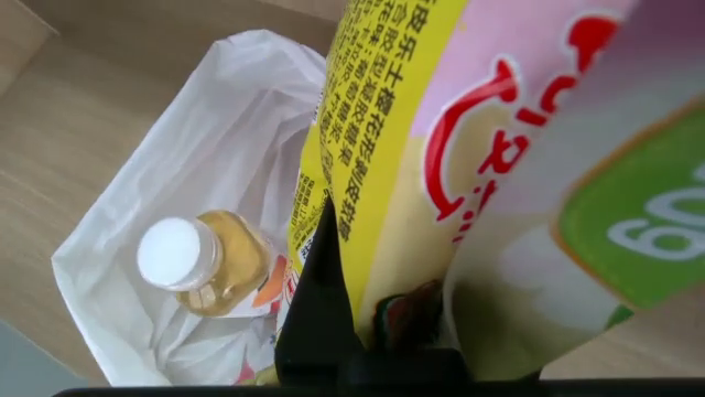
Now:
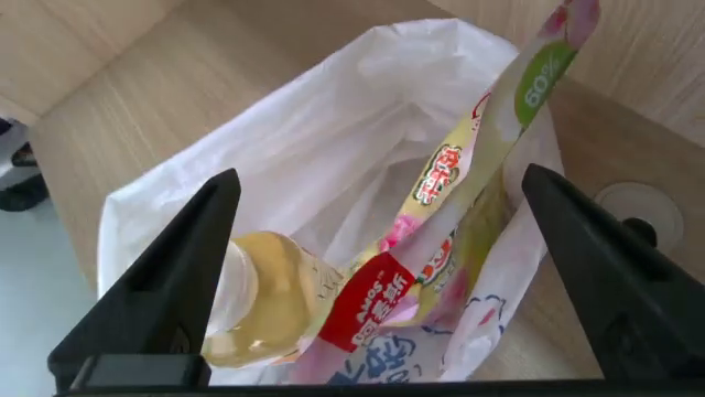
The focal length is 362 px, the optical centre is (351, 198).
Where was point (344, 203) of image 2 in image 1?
[255, 186]
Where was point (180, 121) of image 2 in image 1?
[80, 172]
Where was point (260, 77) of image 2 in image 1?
[142, 107]
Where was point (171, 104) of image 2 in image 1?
[63, 159]
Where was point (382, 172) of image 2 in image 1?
[277, 151]
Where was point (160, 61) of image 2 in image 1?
[31, 122]
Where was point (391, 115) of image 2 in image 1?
[265, 104]
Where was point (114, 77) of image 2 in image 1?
out of view
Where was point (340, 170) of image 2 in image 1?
[242, 161]
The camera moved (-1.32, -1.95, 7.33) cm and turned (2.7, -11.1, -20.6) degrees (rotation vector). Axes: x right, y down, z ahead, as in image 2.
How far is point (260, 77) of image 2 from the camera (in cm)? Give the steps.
In image 1: (142, 107)
Lens distortion: small
With the camera's turn undone = (142, 107) rotated by (-2.7, 11.1, 20.6) degrees = (265, 81)
Disparity in x = 265 - 260 = 5 px, too small to triangulate
Estimated depth ~ 43.8 cm
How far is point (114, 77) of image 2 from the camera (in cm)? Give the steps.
In image 1: out of view, so can't triangulate
Estimated depth ~ 50.4 cm
